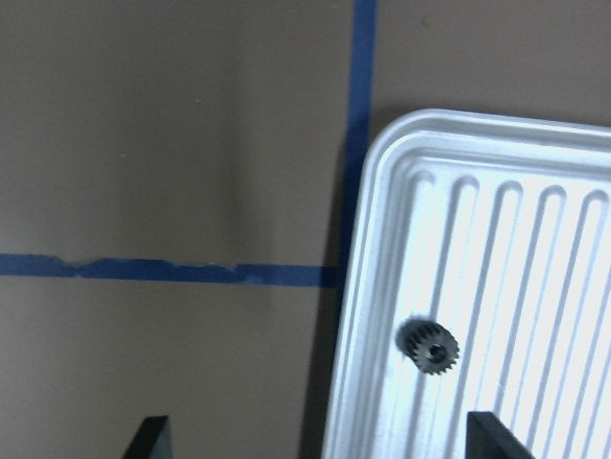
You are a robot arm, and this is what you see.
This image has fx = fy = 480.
Q: can u tell if the ribbed silver tray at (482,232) is left or right of gripper
A: right
Q: In its own camera frame, must the tool tip rise or drop to point straight at the ribbed silver tray?
A: up
Q: If the hand keeps moving straight where it points, how far until the fingertips are level with the ribbed silver tray?
A: around 6.3 centimetres
